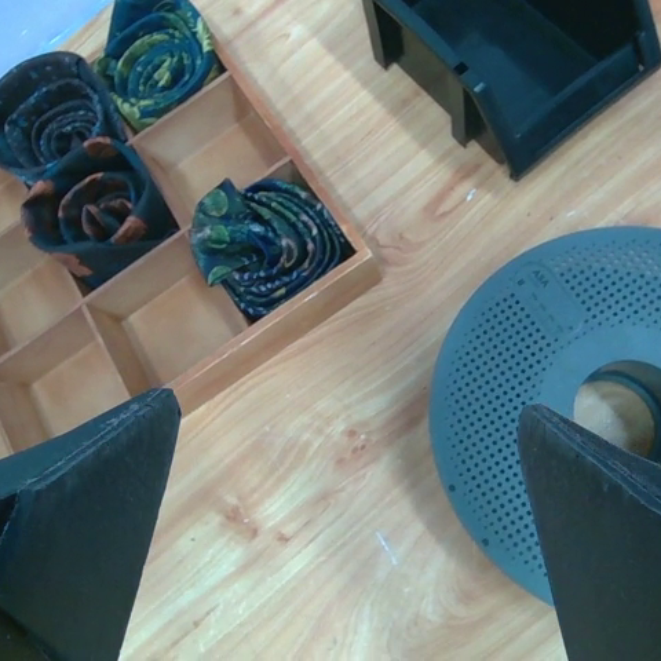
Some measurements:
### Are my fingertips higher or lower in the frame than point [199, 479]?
higher

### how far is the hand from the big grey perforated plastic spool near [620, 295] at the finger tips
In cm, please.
about 21.3 centimetres

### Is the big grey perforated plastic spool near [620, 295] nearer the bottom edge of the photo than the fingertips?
no

